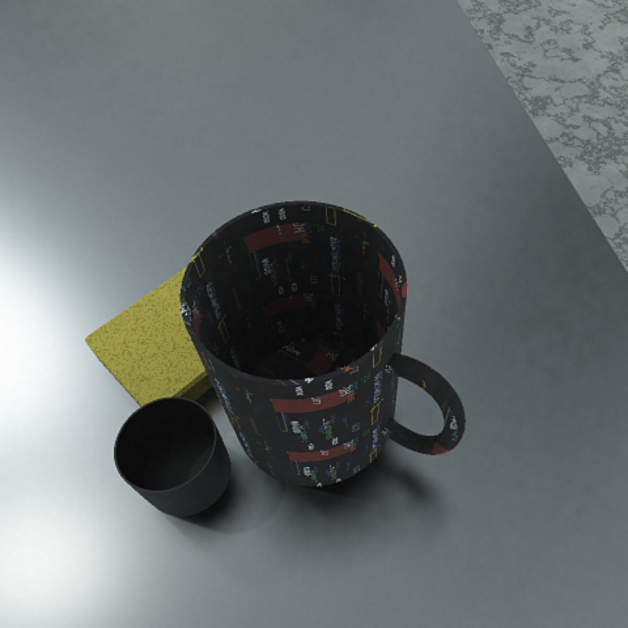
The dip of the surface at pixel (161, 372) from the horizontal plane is 0 deg.
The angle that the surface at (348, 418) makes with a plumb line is 0 deg.
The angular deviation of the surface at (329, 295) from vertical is 0 deg.
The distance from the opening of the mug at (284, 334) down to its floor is 12.5 cm.
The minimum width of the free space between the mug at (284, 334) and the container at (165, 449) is 0.7 cm.
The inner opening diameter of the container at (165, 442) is 5.0 cm.
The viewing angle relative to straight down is 34 deg.
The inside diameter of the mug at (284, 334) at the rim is 9.4 cm.
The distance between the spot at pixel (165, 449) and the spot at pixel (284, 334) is 9.7 cm.
